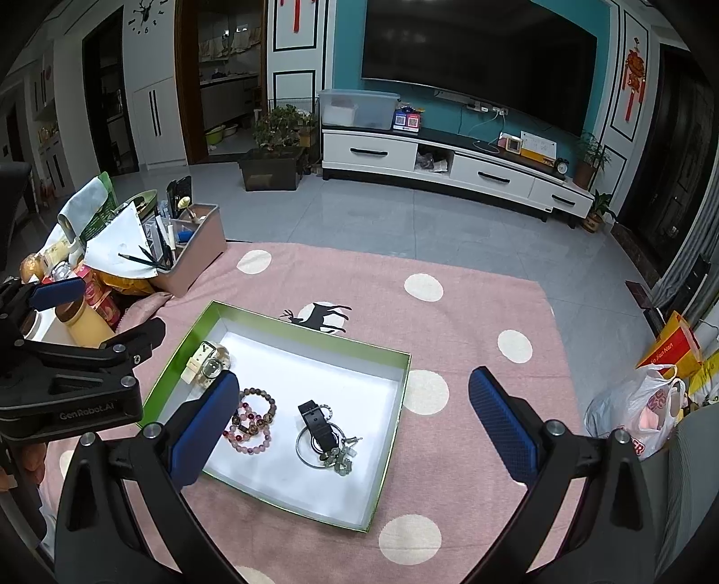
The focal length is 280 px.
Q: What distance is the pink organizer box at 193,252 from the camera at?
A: ~17.5 inches
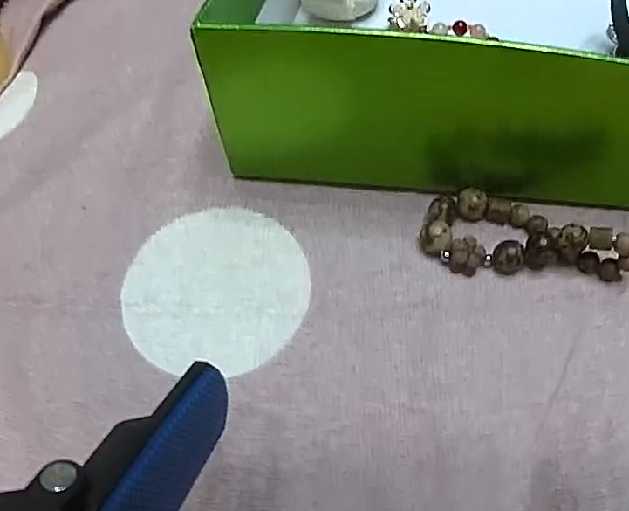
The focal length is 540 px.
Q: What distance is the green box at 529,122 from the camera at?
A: ~6.4 inches
